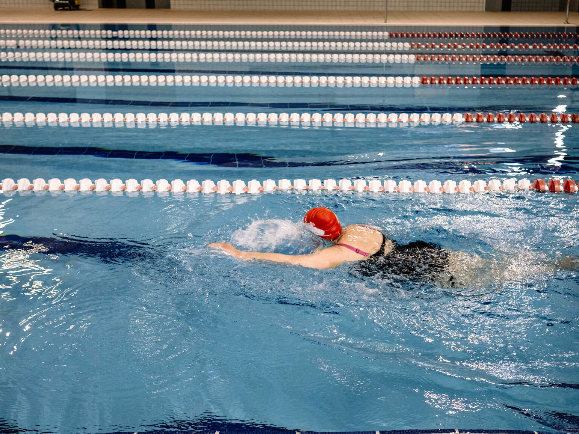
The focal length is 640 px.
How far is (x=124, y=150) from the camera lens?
6.07 metres

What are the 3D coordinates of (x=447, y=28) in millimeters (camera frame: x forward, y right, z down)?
(12394, 3076, -3672)

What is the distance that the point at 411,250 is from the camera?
3.75 meters

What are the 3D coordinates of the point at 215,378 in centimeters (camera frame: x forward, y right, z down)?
(296, -34, 75)

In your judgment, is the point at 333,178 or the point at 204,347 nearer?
the point at 204,347

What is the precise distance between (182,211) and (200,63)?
18.3 feet

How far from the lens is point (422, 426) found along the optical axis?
258cm

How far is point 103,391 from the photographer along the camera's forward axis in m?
2.83

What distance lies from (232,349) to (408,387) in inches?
34.9

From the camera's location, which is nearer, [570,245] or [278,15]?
[570,245]

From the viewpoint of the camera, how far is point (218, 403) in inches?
109

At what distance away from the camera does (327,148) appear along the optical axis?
20.2ft

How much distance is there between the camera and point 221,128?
672 cm

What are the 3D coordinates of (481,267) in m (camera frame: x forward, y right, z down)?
(3.71, 1.12, 0.29)

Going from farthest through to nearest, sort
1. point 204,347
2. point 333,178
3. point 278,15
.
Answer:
point 278,15
point 333,178
point 204,347

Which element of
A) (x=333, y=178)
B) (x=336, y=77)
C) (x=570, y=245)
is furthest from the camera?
(x=336, y=77)

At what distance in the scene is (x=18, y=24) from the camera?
12.5 metres

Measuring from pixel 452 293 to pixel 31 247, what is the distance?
106 inches

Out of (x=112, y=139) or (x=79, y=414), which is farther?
(x=112, y=139)

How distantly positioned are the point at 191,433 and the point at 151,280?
1.37m

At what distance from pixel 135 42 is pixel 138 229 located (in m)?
7.54

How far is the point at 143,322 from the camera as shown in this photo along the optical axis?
338 centimetres

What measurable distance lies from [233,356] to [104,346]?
646 millimetres
